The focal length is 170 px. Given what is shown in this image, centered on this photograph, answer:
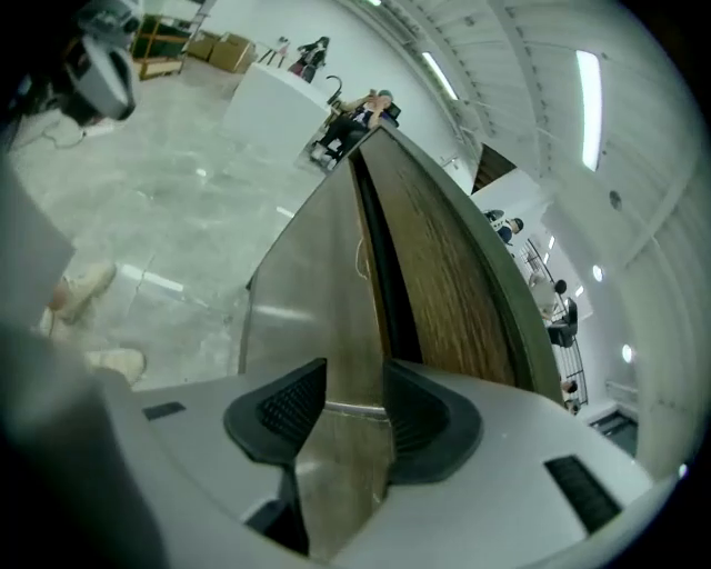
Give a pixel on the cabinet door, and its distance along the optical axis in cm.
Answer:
(323, 267), 20.9 cm

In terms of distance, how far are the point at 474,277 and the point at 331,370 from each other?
139 millimetres

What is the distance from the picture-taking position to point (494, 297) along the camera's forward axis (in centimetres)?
7.0

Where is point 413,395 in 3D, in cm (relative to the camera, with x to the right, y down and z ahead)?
(3.2, 6.3, 7.6)

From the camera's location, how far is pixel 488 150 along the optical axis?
285.5 cm

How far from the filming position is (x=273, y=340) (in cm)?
24.5

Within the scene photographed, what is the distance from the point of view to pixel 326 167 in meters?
1.85

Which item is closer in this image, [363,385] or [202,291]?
[363,385]

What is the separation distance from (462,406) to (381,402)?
6.7 cm

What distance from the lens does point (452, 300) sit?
0.09 meters

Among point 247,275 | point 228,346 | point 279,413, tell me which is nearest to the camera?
point 279,413

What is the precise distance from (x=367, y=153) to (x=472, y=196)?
3.82 m

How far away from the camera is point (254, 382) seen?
2.56 inches

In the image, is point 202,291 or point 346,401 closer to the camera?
point 346,401

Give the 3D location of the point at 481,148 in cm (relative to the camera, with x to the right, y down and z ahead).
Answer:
(331.2, -336.2, 306.9)

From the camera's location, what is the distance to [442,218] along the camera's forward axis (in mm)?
106

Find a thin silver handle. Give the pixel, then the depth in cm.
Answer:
(353, 411), 11.2 cm

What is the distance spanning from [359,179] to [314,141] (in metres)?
2.54

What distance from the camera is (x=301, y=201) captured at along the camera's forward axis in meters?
1.22
